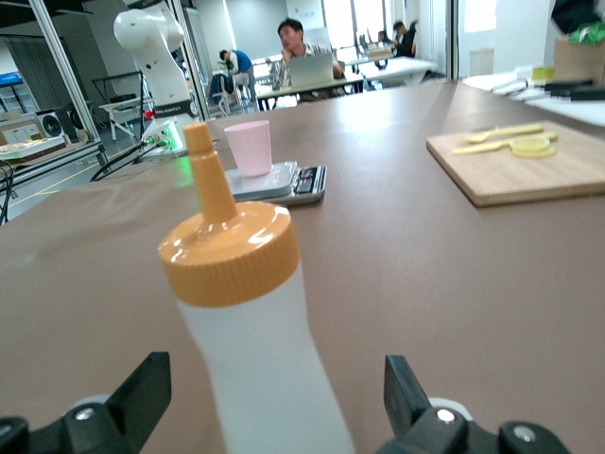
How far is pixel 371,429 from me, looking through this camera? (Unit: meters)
Close to 0.223 m.

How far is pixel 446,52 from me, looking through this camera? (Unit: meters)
Close to 1.614 m.

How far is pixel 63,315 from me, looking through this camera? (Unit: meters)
Close to 0.403 m.

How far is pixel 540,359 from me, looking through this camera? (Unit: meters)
Close to 0.248 m.

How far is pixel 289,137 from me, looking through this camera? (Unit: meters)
Close to 1.079 m.

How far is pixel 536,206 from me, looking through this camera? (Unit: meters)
Close to 0.447 m.

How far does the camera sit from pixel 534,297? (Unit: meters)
About 0.304 m.

